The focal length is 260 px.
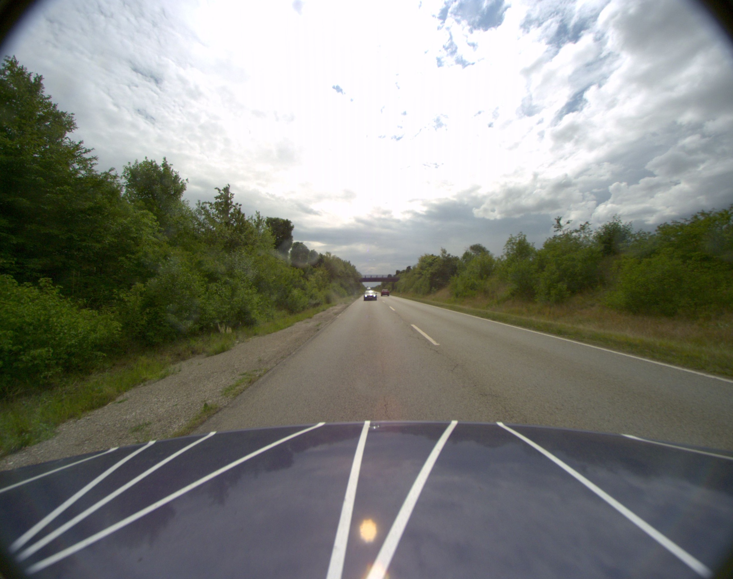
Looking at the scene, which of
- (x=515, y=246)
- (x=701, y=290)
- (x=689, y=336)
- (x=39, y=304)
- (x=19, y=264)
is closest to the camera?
(x=39, y=304)

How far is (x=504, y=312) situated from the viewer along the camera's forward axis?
15.9m

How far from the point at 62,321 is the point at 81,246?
3887mm

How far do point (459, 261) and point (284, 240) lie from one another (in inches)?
1048

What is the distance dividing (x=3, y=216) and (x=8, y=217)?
0.32ft

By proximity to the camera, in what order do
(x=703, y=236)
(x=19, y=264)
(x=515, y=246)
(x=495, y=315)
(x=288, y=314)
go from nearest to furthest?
(x=19, y=264) < (x=703, y=236) < (x=495, y=315) < (x=288, y=314) < (x=515, y=246)

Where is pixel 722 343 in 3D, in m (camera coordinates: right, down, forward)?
(8.99, 1.28, 6.52)

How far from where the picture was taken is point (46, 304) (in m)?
4.72

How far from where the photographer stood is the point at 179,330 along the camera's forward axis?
7585mm

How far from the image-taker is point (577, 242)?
16.6 metres

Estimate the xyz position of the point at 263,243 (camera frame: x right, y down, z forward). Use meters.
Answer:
(-9.00, -4.21, 22.32)

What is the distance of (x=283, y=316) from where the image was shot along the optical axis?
16237 mm

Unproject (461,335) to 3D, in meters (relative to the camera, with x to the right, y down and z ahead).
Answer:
(3.22, 1.47, 8.82)

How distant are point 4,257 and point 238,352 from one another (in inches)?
217

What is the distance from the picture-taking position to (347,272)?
6967cm

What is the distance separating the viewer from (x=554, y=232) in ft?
55.8

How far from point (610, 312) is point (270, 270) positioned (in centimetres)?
1708

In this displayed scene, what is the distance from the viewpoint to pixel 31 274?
6288 millimetres

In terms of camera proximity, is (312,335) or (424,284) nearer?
(312,335)

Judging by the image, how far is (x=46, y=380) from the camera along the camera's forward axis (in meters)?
4.42

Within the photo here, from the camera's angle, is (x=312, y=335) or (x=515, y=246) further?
(x=515, y=246)

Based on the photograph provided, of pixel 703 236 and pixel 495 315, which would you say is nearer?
pixel 703 236

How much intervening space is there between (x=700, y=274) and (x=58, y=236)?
18.7 m
